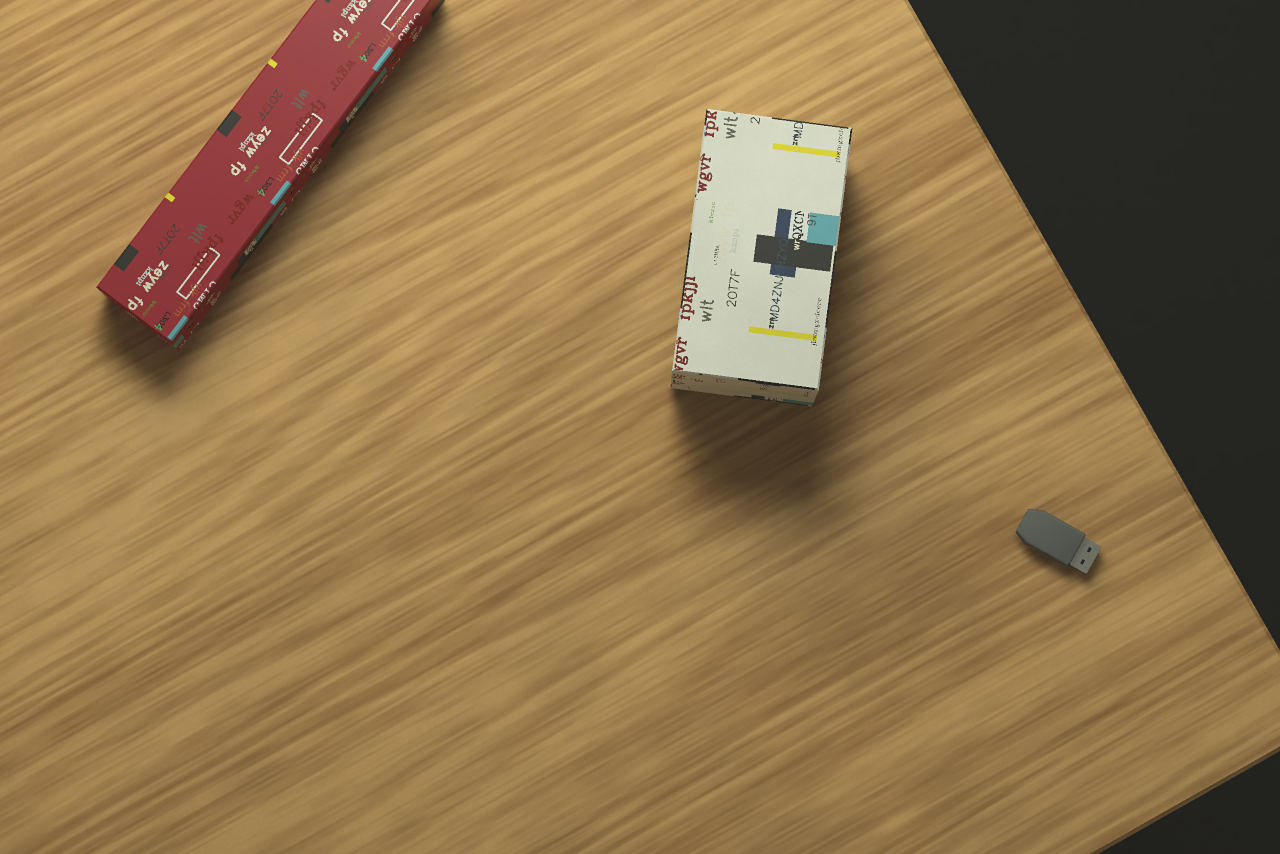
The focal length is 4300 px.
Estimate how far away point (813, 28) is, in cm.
195.6
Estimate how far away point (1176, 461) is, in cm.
285.4
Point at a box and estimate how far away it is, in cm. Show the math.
Pixel: (761, 257)
Opposite edges: (743, 397), (779, 118)
Apparent size = sqrt((779 - 743)^2 + (397 - 118)^2) = 281 px
True size: about 12.5 cm
Depth = focal length * true size / apparent size = 4300 * 12.5 / 281 = 191.3 cm
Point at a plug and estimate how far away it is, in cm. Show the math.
Pixel: (1057, 540)
Opposite edges: (1022, 520), (1093, 560)
Apparent size = sqrt((1093 - 1022)^2 + (560 - 520)^2) = 81 px
True size: about 3.6 cm
Depth = focal length * true size / apparent size = 4300 * 3.6 / 81 = 191.1 cm
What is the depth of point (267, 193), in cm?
191.3
